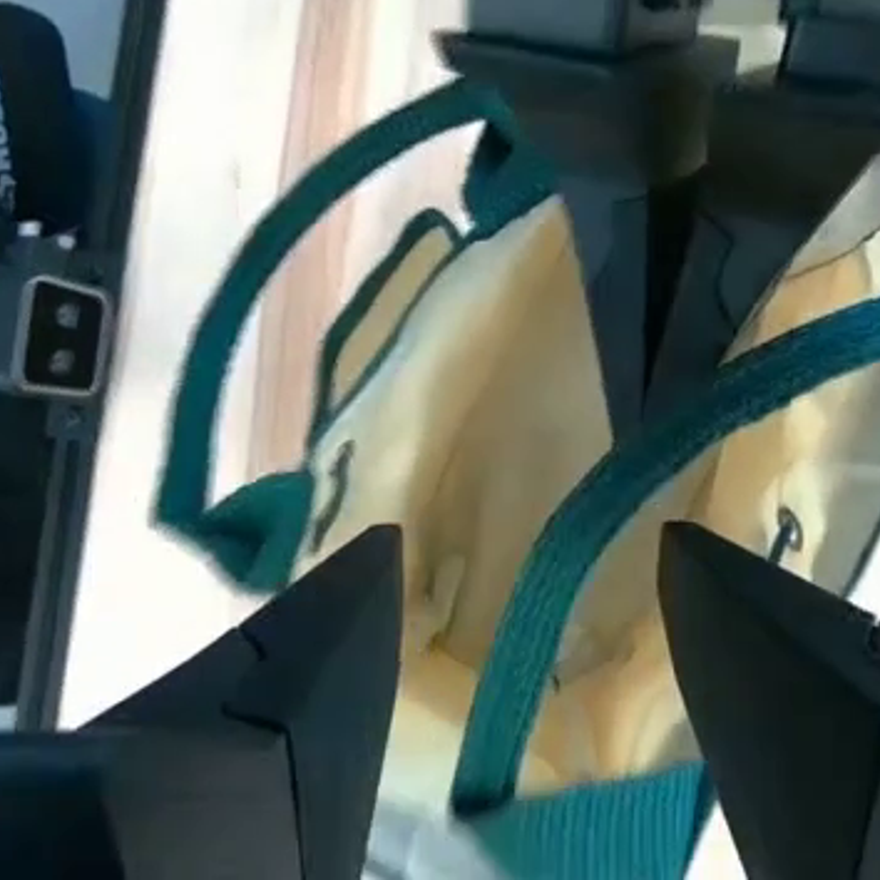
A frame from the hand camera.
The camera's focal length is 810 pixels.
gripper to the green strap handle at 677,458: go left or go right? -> From what I can see, right.
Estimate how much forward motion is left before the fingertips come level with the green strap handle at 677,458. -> 0.02 m forward.
